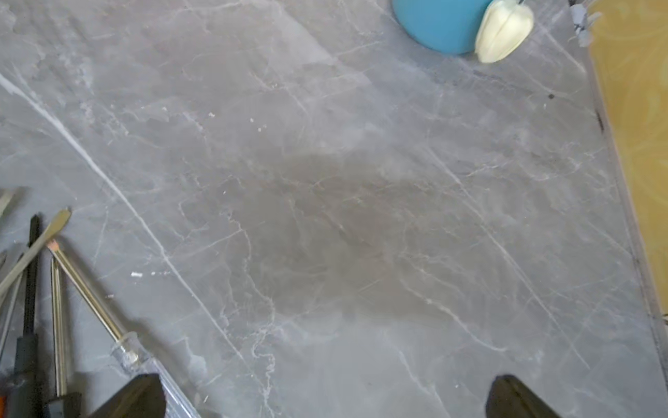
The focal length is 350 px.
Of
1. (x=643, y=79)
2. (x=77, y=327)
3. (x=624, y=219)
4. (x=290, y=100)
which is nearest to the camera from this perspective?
(x=77, y=327)

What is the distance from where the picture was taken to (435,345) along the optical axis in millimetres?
246

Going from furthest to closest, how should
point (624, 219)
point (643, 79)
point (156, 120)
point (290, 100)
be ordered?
1. point (643, 79)
2. point (624, 219)
3. point (290, 100)
4. point (156, 120)

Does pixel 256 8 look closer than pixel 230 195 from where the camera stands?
No

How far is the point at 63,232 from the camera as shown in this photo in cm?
20.9

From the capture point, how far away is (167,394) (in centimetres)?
19.7

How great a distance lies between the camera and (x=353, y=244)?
254mm

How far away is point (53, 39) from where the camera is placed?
244 mm

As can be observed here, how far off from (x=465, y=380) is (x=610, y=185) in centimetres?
22.2

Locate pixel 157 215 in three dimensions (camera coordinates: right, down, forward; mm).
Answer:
(-118, 4, 226)

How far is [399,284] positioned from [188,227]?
15.0 centimetres

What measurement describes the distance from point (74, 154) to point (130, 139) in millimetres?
36

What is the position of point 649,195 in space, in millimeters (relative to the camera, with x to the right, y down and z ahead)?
(320, -14, 376)

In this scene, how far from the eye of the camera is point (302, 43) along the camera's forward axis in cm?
29.8

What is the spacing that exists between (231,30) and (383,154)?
16.1 cm

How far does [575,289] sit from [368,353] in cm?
17.7

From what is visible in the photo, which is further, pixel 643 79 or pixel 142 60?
pixel 643 79

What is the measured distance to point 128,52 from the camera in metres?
0.256

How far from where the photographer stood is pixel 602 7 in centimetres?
44.0

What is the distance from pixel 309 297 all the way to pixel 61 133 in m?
0.199

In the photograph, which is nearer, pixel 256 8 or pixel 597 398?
pixel 597 398

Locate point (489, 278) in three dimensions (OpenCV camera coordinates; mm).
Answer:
(116, 48, 272)

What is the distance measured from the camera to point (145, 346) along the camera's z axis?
0.665ft
